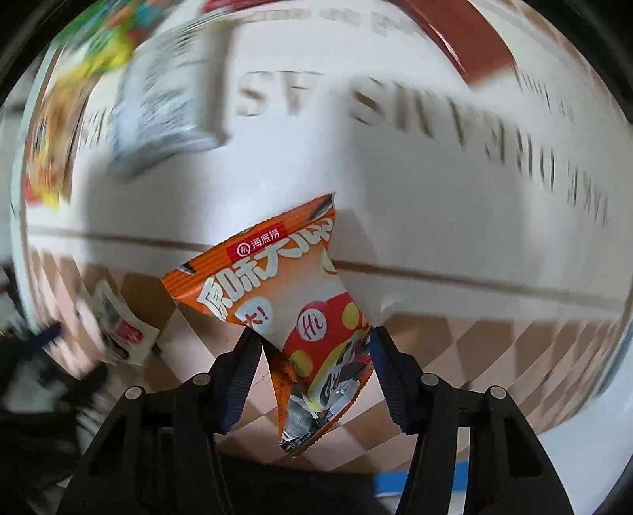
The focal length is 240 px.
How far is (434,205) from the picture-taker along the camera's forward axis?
120mm

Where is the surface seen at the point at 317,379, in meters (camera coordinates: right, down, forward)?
(0.001, 0.050, 0.103)

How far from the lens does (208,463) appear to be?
3.4 centimetres

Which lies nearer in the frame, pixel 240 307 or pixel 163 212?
pixel 240 307

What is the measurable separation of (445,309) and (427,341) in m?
0.025

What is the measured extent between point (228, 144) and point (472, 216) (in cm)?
14.7

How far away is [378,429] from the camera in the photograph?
17.2 cm

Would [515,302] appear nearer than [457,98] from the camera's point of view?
No

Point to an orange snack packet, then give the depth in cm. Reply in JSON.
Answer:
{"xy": [293, 293], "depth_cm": 10.4}

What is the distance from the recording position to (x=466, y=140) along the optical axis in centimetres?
10.6

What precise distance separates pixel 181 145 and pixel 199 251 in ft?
0.230

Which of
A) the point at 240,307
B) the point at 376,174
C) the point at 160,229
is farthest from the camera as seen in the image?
the point at 160,229

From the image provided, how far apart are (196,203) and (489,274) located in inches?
7.47

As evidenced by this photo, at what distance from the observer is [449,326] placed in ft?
0.458

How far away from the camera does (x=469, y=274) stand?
0.129m

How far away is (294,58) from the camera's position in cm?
10.2

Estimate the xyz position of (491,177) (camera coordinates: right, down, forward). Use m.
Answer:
(0.105, -0.054, 0.110)

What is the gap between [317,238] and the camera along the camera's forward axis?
116 millimetres
